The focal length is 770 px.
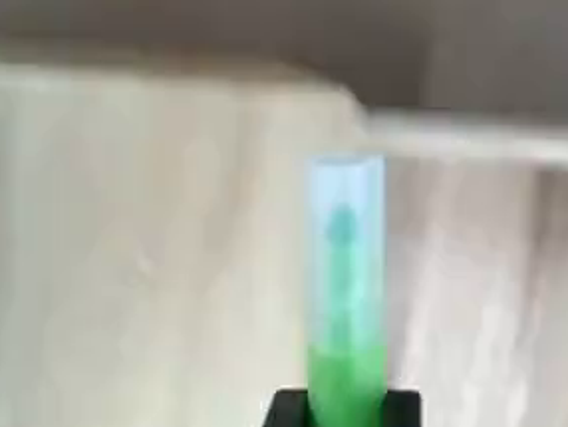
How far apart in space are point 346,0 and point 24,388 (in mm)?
263

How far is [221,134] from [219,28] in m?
0.173

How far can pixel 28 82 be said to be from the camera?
0.246m

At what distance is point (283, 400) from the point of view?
14.7 cm

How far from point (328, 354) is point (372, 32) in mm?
318

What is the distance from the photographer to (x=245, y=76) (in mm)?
310

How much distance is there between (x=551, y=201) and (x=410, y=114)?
9.7 cm

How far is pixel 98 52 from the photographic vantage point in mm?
408

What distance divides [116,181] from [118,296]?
0.139 ft

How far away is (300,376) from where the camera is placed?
0.309 meters

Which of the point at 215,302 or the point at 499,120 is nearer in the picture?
the point at 215,302

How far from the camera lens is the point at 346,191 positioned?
14.3cm

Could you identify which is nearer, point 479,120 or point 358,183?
point 358,183

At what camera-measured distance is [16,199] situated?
256 mm

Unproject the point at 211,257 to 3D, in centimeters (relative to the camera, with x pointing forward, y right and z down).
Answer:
(28.4, -2.5, 1.5)

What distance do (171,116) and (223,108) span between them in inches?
0.68

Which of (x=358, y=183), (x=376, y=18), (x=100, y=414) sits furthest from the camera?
(x=376, y=18)

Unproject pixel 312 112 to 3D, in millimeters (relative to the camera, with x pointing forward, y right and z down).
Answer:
(273, 11, -36)

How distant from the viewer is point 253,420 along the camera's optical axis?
0.311 metres

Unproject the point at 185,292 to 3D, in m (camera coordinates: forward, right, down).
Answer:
(0.286, -0.034, 0.028)

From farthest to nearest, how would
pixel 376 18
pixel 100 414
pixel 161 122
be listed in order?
pixel 376 18 → pixel 100 414 → pixel 161 122

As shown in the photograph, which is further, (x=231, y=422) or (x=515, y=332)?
(x=515, y=332)

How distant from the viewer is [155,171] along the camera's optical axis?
10.45 inches
